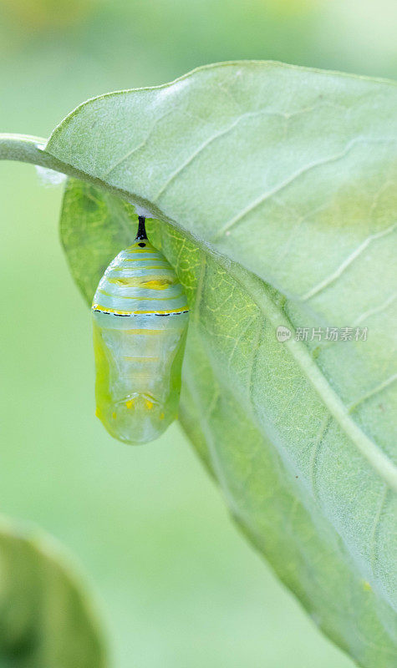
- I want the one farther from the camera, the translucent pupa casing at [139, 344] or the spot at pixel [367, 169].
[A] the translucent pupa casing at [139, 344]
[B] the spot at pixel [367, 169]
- A
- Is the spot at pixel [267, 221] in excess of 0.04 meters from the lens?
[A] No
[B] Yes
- B
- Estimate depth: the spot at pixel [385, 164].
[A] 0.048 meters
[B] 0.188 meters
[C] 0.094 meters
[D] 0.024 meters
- C
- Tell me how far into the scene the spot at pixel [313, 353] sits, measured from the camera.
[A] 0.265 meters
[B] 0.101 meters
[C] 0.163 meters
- B
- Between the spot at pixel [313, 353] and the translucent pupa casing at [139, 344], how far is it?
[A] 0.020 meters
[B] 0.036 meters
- B
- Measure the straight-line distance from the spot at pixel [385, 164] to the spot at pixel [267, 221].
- 0.012 meters
